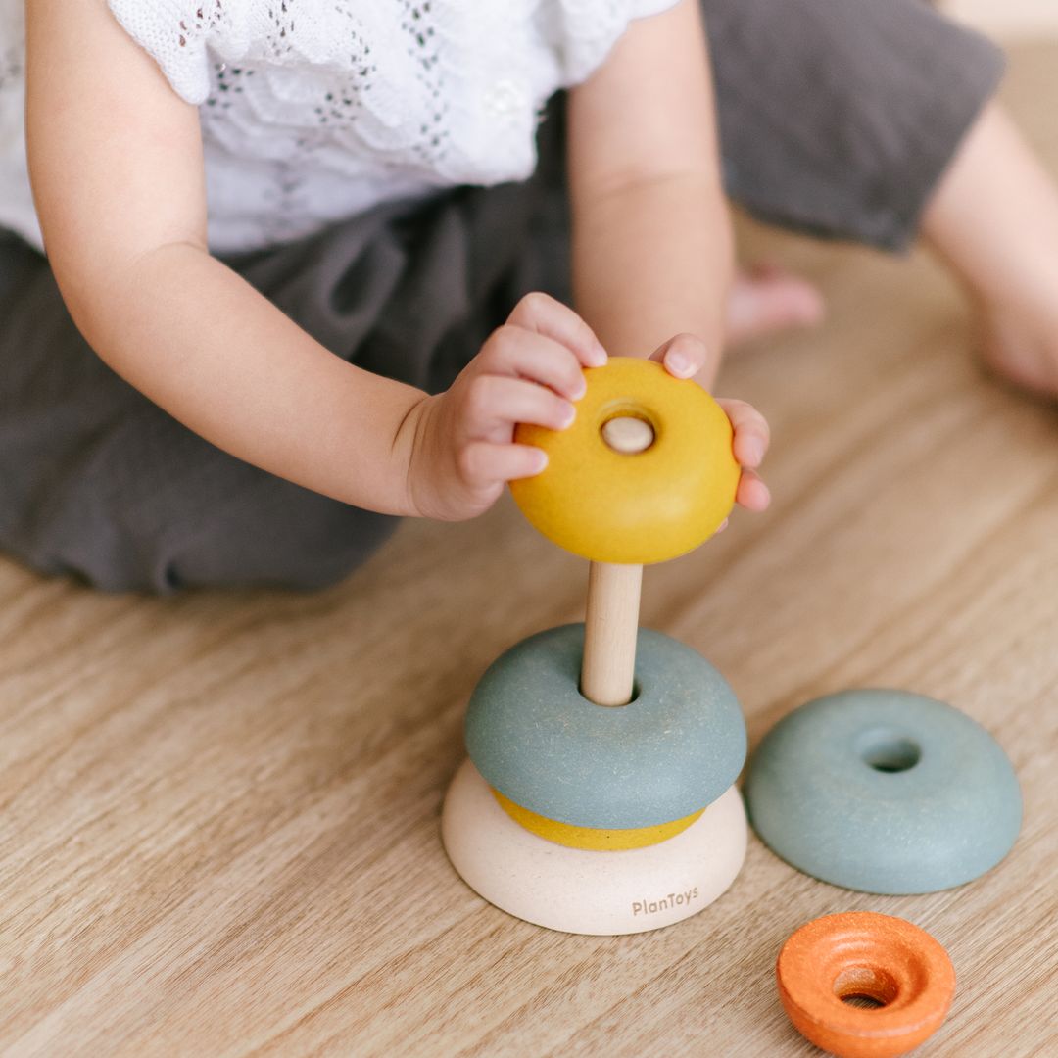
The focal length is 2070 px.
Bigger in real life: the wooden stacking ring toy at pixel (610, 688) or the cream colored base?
wooden stacking ring toy

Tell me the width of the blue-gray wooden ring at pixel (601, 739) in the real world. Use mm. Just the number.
85

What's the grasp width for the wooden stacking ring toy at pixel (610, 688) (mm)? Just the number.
77

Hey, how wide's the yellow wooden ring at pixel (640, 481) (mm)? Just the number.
63

